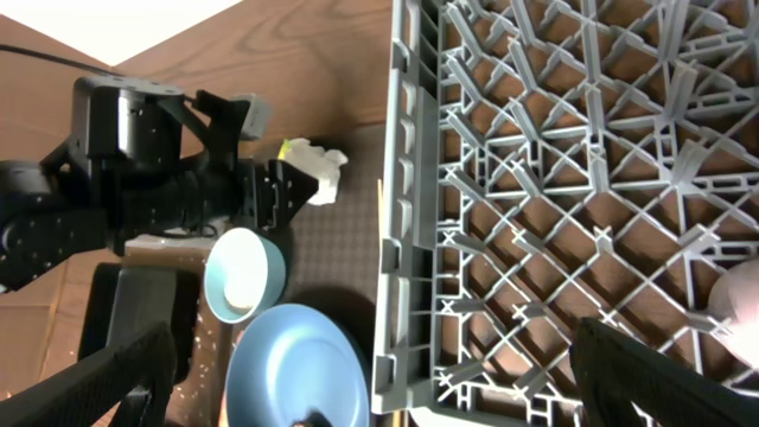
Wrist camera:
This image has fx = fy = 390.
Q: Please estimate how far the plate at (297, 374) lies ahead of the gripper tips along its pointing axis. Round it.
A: 27 centimeters
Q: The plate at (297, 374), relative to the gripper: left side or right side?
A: left
